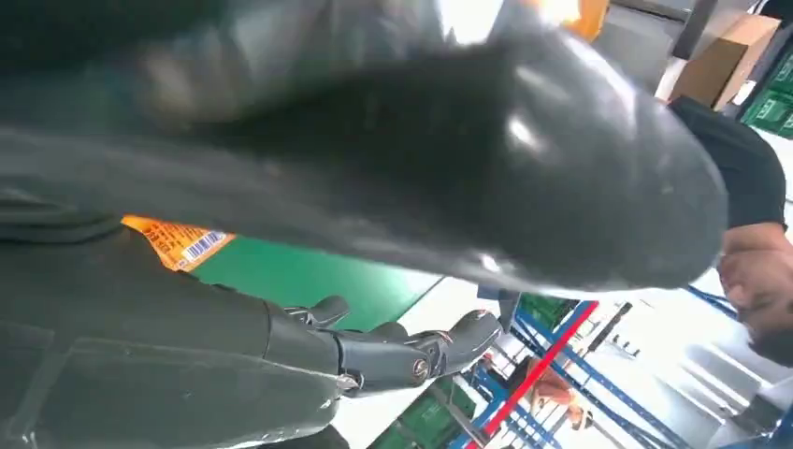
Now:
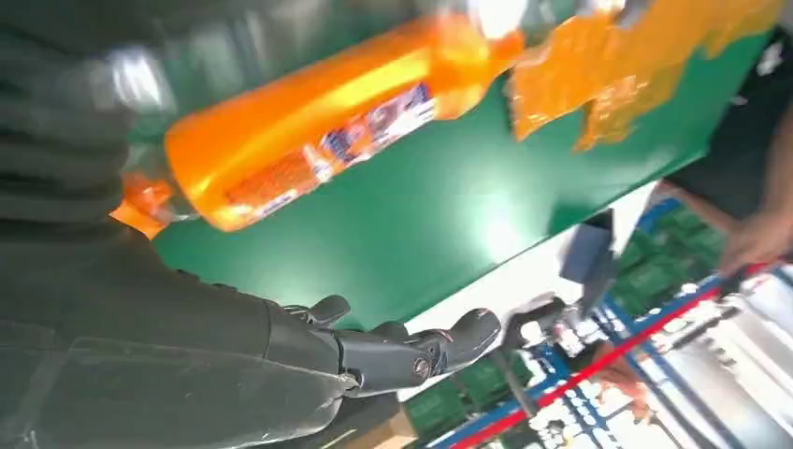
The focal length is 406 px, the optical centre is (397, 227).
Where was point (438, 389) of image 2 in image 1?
[387, 442]
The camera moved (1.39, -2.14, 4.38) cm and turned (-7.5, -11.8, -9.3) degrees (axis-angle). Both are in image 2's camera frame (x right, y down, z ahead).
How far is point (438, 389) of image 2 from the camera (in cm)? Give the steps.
In image 1: (387, 442)
Lens distortion: small
Corrected for the turn = (387, 442) rotated by (7.5, 11.8, 9.3) degrees = (440, 382)
Parallax in y = 382 − 389 = -7 px, too small to triangulate
Depth by eye ≈ 256.9 cm
